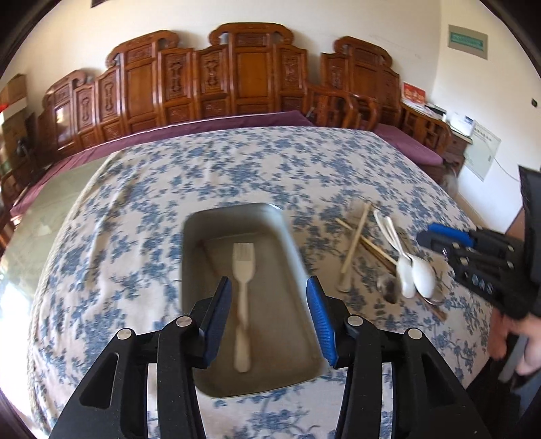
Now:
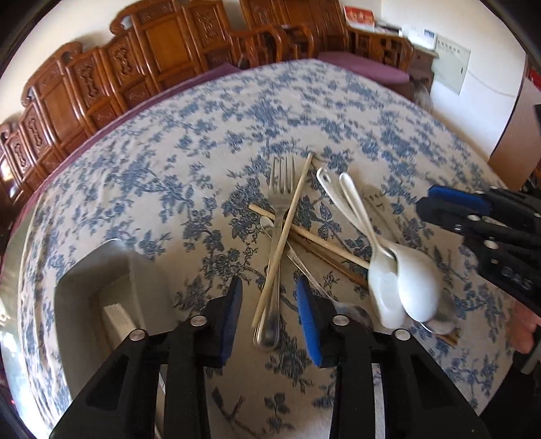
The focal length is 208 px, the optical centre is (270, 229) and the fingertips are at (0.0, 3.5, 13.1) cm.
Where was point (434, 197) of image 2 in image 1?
[435, 232]
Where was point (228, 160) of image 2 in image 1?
[320, 190]
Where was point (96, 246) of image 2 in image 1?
[207, 209]
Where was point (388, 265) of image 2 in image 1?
[408, 262]
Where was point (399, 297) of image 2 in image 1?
[412, 278]
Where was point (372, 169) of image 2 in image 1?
[403, 219]
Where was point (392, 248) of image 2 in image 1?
[410, 256]
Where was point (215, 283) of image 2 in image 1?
[315, 252]
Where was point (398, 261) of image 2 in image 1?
[413, 261]
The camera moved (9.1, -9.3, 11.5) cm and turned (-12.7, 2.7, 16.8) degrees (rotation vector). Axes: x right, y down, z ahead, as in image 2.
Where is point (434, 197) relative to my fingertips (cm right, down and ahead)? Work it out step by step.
Same point in image 1: (435, 232)
Lens distortion: too large to triangulate
Estimated depth ≈ 11.6 cm
Right of the camera ≈ 12.1 cm
Down from the camera ≈ -2.4 cm
From the fingertips = (right, down, depth) - fingertips = (12.1, -2.4, 11.6) - (0.0, 3.5, 13.1) = (12.1, -5.9, -1.5) cm
Would closing now pinch that exact spot? no
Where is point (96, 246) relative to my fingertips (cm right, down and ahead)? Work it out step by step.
Same point in image 1: (207, 209)
Lens distortion: too large to triangulate
Estimated depth ≈ 20.2 cm
Right of the camera ≈ -22.8 cm
Down from the camera ≈ 2.1 cm
From the fingertips = (right, down, depth) - fingertips = (-22.8, 2.1, 20.2) - (0.0, 3.5, 13.1) = (-22.8, -1.4, 7.1) cm
Would closing now pinch that exact spot? no
